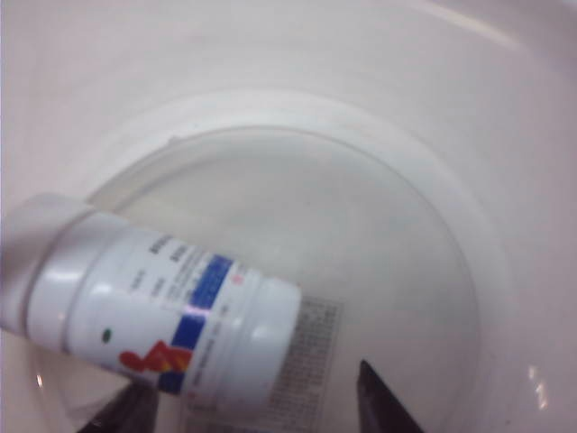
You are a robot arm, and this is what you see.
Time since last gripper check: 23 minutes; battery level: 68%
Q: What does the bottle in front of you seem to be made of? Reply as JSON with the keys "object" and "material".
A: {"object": "bottle", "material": "plastic"}
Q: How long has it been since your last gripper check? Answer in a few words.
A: 23 minutes
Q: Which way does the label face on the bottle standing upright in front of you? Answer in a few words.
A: It's lying on its side, not upright.
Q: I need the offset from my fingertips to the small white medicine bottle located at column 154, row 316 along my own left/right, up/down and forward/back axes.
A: Move the gripper 19 mm to the left, 23 mm up and 4 mm back.
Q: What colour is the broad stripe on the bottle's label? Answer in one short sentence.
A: The broad stripe on the label is blue.
